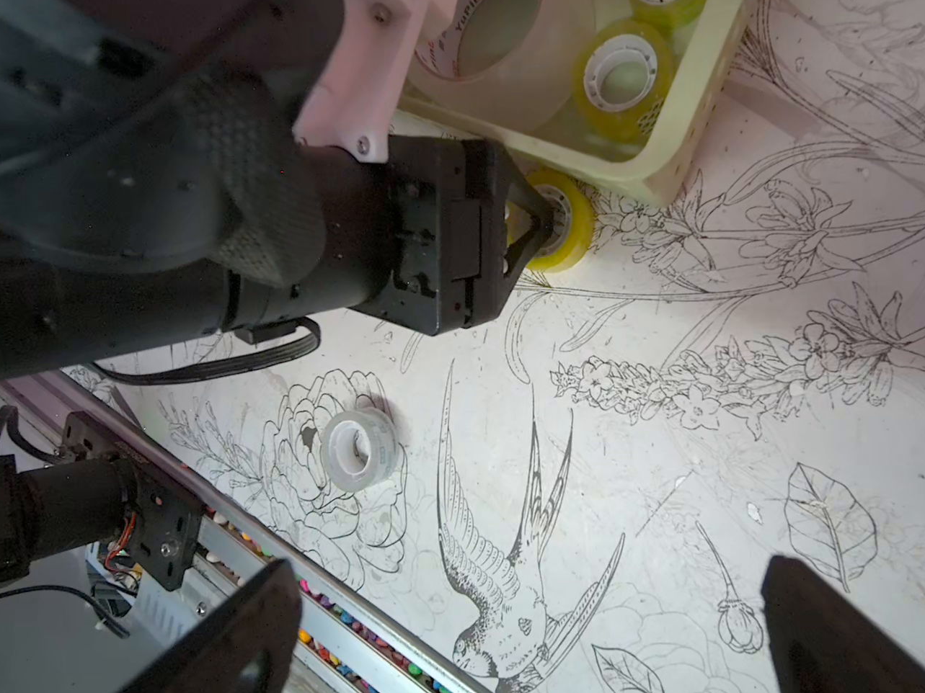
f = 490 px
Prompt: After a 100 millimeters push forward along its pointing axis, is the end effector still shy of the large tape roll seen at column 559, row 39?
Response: Yes.

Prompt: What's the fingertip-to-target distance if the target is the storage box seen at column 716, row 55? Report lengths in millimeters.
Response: Measured at the fingertips, my distance to the storage box seen at column 716, row 55 is 155 millimeters.

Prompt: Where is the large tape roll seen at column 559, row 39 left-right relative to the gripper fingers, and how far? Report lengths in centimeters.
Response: The side offset from the fingertips to the large tape roll seen at column 559, row 39 works out to 1.1 centimeters right.

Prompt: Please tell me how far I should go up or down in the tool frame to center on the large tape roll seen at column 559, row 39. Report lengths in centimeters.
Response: The up/down move of the end effector in its own frame that lines it up with the large tape roll seen at column 559, row 39 is 9.3 centimeters up.

